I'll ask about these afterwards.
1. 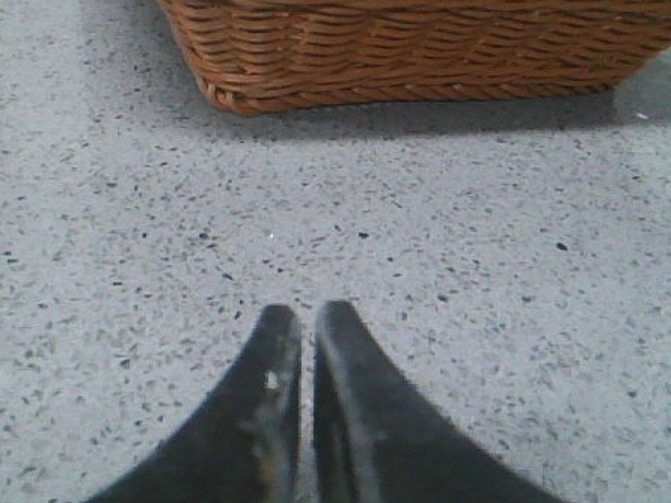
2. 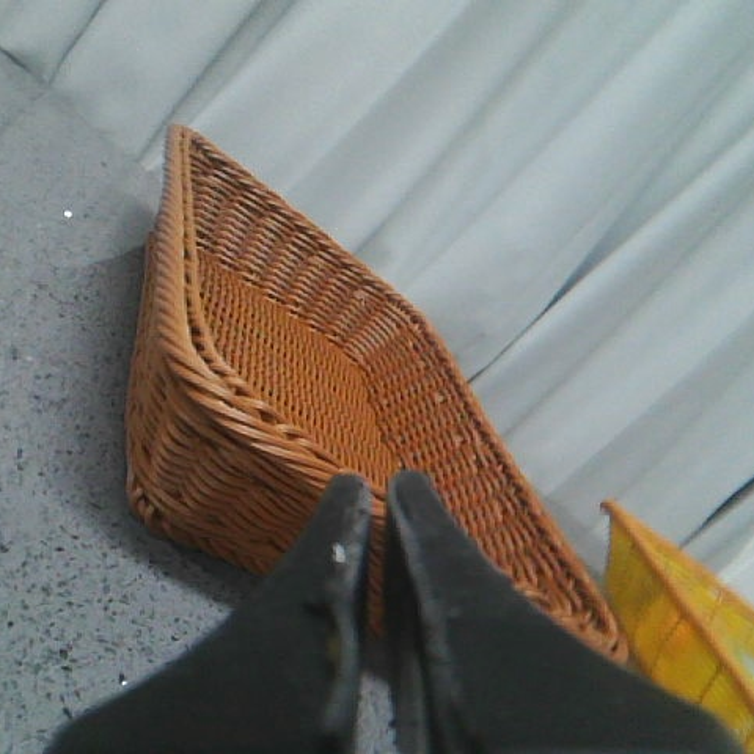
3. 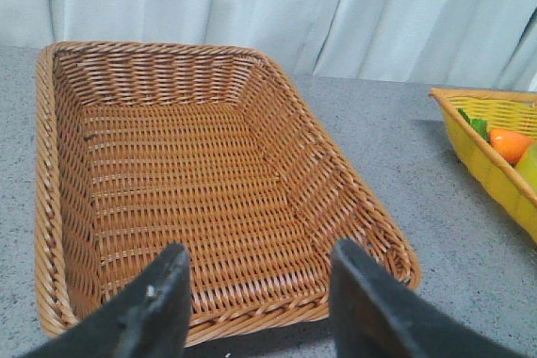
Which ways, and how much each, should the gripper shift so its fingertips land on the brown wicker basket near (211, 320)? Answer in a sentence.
The move that takes the tool tip to the brown wicker basket near (211, 320), in its own frame, is 24 millimeters to the left, 95 millimeters down and 109 millimeters forward.
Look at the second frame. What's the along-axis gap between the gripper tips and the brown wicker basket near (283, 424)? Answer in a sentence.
Ignoring sideways offset, the brown wicker basket near (283, 424) is ahead of the fingertips along the gripper's pointing direction by 109 millimeters.
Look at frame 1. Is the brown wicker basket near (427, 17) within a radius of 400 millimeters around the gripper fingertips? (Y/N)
Y
